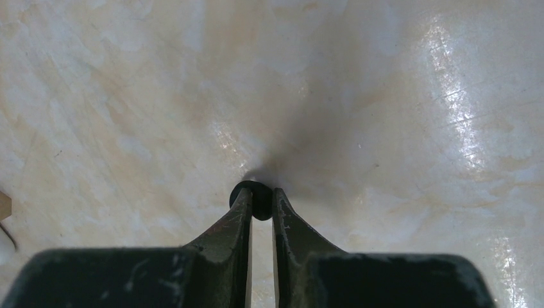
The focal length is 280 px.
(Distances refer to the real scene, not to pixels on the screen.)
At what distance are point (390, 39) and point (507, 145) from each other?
63 millimetres

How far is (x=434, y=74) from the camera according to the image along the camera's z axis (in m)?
0.11

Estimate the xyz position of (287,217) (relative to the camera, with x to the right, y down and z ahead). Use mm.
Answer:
(5, 23, 101)

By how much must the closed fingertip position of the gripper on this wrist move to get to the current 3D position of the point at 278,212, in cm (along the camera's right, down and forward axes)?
(0.7, 0.1, -4.1)

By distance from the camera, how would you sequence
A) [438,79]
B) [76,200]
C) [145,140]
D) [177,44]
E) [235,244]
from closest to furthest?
[235,244]
[438,79]
[177,44]
[145,140]
[76,200]

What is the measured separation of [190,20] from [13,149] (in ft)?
0.64

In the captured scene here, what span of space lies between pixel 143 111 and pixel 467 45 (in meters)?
0.16

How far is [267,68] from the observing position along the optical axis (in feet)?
0.41

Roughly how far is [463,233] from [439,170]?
0.04m

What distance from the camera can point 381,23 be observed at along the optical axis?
4.13 inches

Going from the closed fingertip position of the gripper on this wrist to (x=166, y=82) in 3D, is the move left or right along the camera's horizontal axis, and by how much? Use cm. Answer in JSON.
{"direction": "left", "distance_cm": 5.2}

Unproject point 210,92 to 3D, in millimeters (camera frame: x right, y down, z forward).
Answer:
(-31, -32, 140)

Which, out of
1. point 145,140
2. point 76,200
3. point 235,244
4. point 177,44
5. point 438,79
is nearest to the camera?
point 235,244

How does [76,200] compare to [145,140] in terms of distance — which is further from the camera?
[76,200]

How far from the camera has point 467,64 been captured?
102 millimetres

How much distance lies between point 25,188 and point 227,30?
0.772ft

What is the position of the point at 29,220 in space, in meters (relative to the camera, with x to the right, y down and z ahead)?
(-0.224, 0.060, 0.253)

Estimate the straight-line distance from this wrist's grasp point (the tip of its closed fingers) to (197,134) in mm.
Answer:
50

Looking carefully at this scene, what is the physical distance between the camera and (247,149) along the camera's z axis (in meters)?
0.15

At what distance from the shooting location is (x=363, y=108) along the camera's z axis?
12.0 centimetres

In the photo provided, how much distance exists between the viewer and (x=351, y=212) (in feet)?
0.47

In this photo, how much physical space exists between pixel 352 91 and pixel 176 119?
94mm

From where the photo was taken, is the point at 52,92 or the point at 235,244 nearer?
the point at 235,244

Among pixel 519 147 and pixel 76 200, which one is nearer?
pixel 519 147

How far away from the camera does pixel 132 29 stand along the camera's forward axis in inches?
5.45

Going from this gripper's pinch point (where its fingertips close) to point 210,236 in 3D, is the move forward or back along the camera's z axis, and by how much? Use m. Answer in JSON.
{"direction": "back", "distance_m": 0.065}

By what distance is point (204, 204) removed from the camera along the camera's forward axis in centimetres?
17.4
